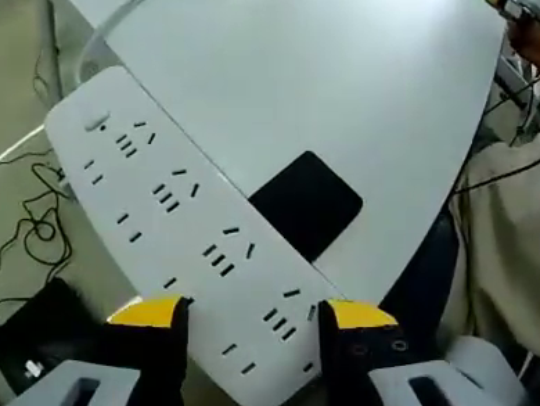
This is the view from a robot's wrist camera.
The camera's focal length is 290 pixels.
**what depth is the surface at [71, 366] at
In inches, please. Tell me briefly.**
Looks like 2.2 in.

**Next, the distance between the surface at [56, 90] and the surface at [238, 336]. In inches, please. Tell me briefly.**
44.4 in

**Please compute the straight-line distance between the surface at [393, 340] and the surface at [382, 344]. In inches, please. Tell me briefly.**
Around 0.2 in.

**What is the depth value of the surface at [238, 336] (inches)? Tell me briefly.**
Roughly 4.9 in from the viewpoint.

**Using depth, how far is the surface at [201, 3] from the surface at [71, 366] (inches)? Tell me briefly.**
The distance is about 12.1 in.

